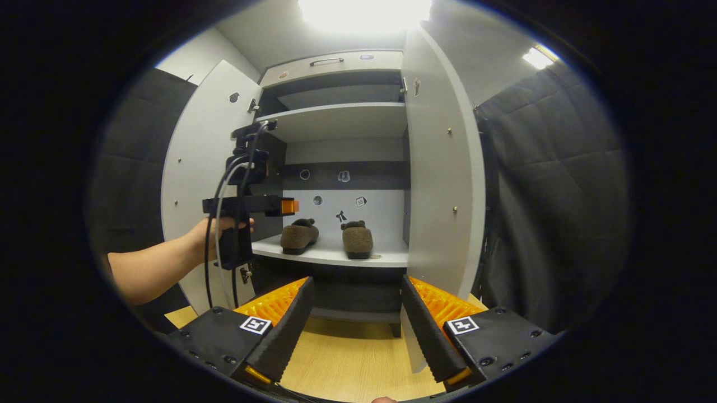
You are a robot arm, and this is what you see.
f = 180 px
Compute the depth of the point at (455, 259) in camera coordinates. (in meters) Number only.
0.150
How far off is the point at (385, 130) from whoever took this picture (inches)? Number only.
22.8
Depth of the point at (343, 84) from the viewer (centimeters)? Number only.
46.8
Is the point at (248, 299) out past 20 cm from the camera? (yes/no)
yes
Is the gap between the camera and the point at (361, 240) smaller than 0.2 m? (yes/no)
no
